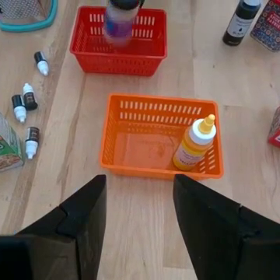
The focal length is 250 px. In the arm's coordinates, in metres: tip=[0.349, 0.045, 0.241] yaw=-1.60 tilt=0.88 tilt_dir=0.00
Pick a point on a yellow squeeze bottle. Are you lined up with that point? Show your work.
Yellow squeeze bottle: pixel (195, 143)
Where the gripper would land, going straight down: (129, 251)
Gap right in the picture ~ 0.077 m
Gap up in the picture ~ 0.104 m
Picture right, in the arm's axes = (cos(yaw), sin(yaw)) = (cos(-1.60), sin(-1.60)) = (-0.029, -1.000)
Picture up, in the arm's axes = (-sin(yaw), cos(yaw)) = (1.000, -0.029)
Move = gap right * picture right + gap up * picture up = 0.077 * (-0.029, -1.000) + 0.104 * (1.000, -0.029) = (0.102, -0.080) m
Goal = tip + move = (0.349, 0.045) + (0.102, -0.080) = (0.451, -0.035) m
Distance to move = sqrt(0.102**2 + (-0.080)**2) = 0.130 m
Lined up (within 0.02 m)? 0.130 >= 0.02, so no
